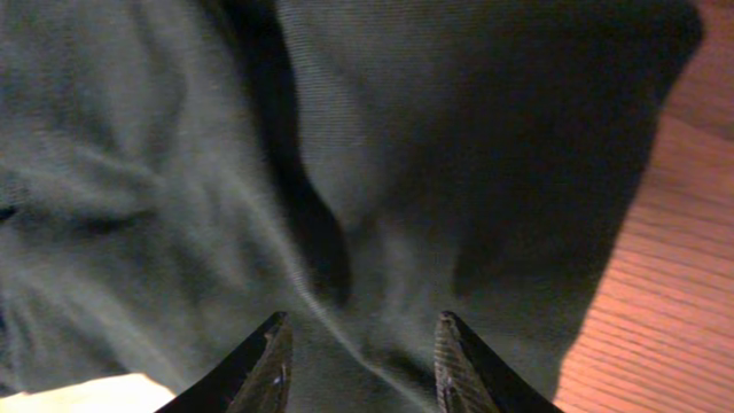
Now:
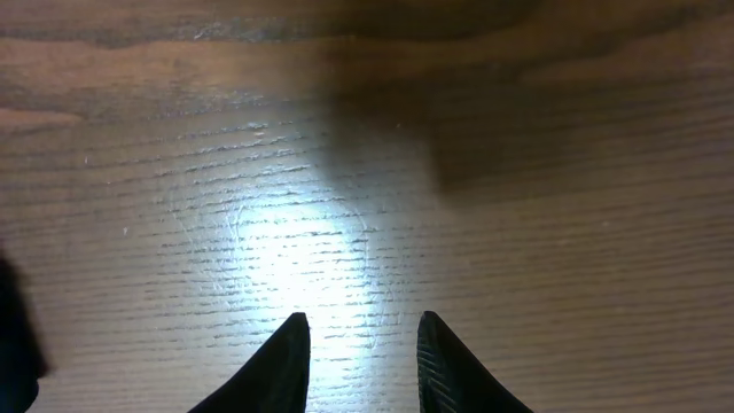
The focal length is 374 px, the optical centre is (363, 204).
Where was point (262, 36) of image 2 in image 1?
[718, 130]
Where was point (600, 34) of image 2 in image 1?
out of view
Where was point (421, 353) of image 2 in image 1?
on the gripper
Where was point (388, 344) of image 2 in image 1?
out of view
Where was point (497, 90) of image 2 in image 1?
out of view
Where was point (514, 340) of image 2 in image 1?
out of view
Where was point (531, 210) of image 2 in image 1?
out of view
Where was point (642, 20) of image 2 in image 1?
out of view
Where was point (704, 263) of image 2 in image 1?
out of view
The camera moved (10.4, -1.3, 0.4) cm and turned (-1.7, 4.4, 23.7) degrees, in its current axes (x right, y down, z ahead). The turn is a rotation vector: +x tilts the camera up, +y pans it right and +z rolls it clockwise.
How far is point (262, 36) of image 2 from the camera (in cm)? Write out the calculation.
Same point in image 1: (718, 130)
Lens distortion: small
Without the rotation = (718, 130) rotated by (1.7, -4.4, -23.7) degrees = (614, -1)
Parallax in x = 614 - 262 = 352 px
Pixels from centre = 614 - 363 = 251 px
Depth = (focal length * move right - pixels from centre * move ahead) / parallax = (374 * 10.4 - 251 * 0.4) / 352 = (3889.6 - 100.4) / 352 = 3789.2 / 352 = 10.8 cm
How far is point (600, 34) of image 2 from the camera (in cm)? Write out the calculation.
Same point in image 1: out of view, so can't triangulate
Estimated depth: about 10.6 cm
